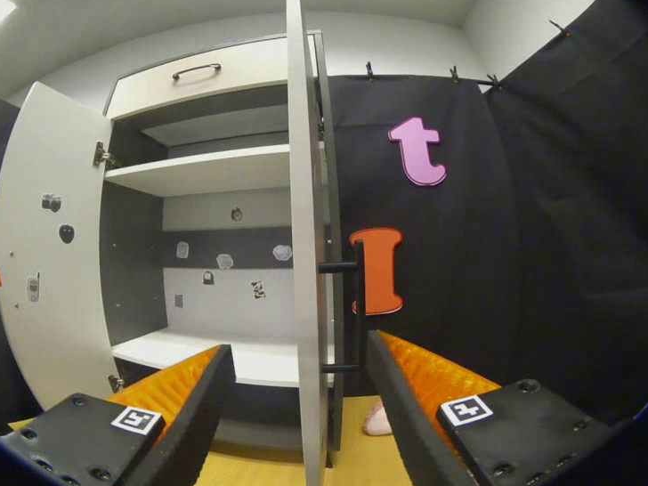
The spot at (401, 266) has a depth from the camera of 88.8 cm.
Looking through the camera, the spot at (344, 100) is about 95.8 cm away.
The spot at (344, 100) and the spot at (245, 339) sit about 99.8 cm from each other.
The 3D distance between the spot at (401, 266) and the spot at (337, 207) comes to 53.4 cm.
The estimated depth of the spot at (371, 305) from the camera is 88.7 cm.
